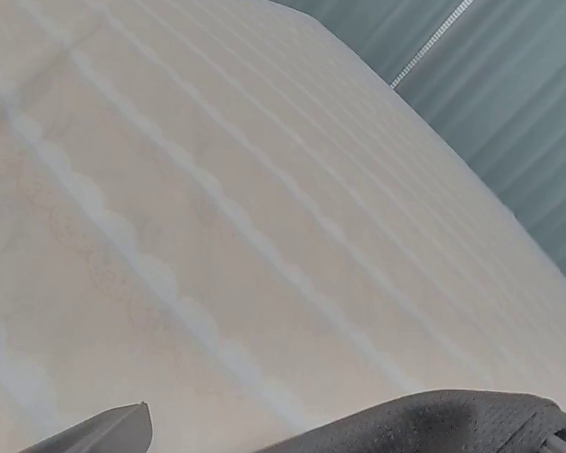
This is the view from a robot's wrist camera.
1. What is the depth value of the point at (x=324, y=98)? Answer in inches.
20.9 inches
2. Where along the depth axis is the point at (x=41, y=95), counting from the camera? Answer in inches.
7.8 inches
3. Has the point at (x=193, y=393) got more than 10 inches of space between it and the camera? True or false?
false
